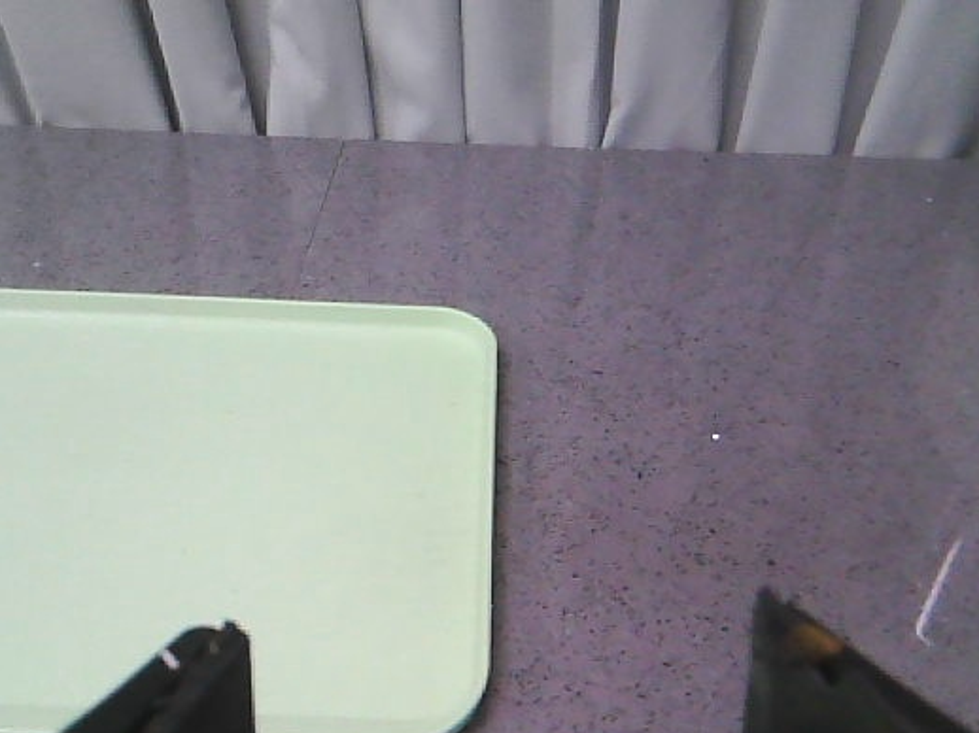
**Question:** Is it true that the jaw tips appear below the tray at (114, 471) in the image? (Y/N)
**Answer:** Y

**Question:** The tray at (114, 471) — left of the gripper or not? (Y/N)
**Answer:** Y

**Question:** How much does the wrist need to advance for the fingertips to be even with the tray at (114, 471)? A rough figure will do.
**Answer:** 0.29 meters

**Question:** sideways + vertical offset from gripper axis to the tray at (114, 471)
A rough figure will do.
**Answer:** left: 0.17 meters and down: 0.09 meters

